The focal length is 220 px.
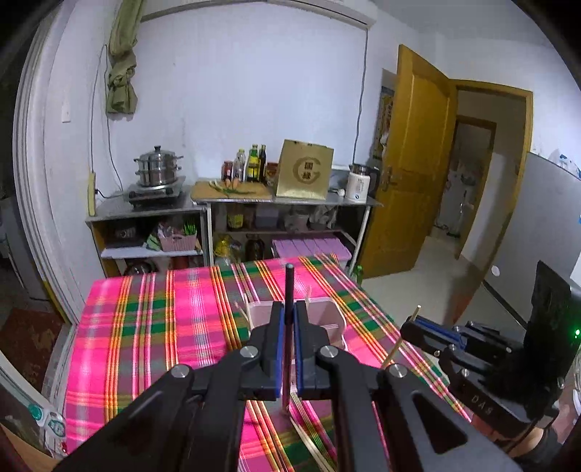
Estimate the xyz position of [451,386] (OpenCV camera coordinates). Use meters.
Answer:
(0.110, 0.092, 0.097)

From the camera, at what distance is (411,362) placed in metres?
0.398

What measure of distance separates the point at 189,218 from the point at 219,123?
687 millimetres

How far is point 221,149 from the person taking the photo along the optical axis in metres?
1.368

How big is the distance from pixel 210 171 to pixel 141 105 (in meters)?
0.726

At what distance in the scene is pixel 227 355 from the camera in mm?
75

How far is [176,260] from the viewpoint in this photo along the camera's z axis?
134.4 cm

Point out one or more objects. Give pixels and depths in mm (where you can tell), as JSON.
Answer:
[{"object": "dark chopstick", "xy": [289, 290]}, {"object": "plaid table", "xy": [145, 326], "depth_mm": 404}]

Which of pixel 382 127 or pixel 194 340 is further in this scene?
pixel 382 127

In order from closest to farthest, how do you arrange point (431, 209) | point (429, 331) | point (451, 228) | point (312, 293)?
1. point (429, 331)
2. point (312, 293)
3. point (431, 209)
4. point (451, 228)

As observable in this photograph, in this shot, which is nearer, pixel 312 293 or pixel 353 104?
pixel 312 293

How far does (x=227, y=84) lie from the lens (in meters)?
1.144

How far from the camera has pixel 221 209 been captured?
143.8cm

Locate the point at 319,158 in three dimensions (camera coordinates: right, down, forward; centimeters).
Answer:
(17.2, -49.3, 113.4)

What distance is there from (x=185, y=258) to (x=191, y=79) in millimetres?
1206

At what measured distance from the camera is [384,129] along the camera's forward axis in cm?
147.4

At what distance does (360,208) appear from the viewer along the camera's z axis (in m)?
1.533

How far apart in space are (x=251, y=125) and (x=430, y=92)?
4.585 feet
